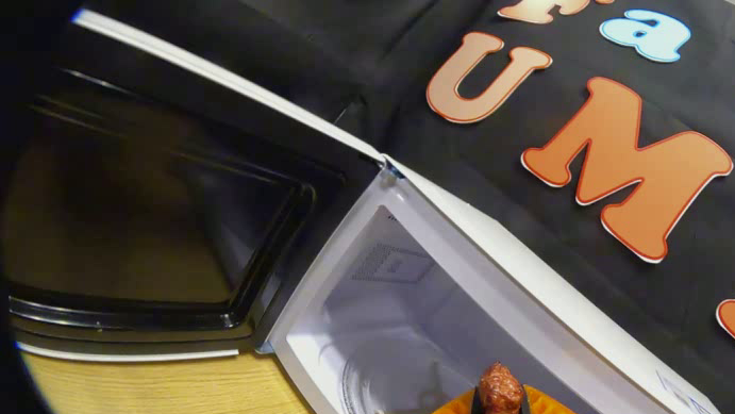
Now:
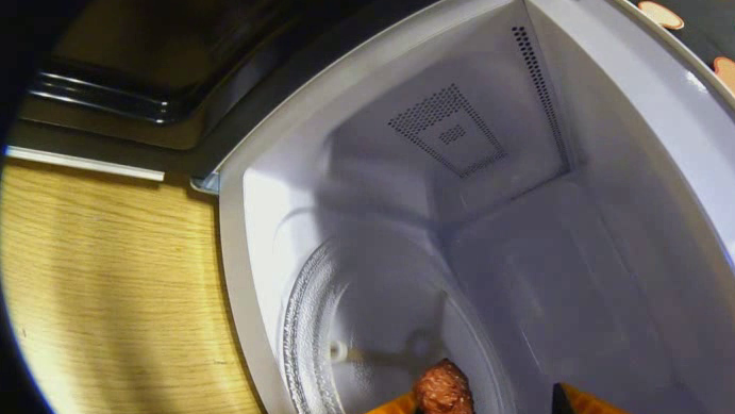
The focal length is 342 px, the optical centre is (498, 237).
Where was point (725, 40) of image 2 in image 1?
[591, 58]
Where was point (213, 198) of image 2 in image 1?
[271, 354]
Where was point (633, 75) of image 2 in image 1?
[443, 251]
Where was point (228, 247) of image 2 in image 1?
[295, 378]
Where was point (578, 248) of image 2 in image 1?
hidden
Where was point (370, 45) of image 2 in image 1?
[320, 257]
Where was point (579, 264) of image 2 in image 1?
hidden
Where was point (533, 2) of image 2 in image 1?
[386, 206]
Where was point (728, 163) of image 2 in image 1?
[494, 285]
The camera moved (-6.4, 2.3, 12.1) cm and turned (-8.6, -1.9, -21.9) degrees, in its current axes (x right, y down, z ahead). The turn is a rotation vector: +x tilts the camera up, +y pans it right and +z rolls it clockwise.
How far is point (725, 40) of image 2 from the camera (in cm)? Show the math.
In image 1: (591, 58)
Lens distortion: too large to triangulate
Depth by eye ≈ 50.4 cm
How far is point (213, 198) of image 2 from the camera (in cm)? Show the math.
In image 1: (271, 354)
Lens distortion: too large to triangulate
Depth by eye ≈ 14.2 cm
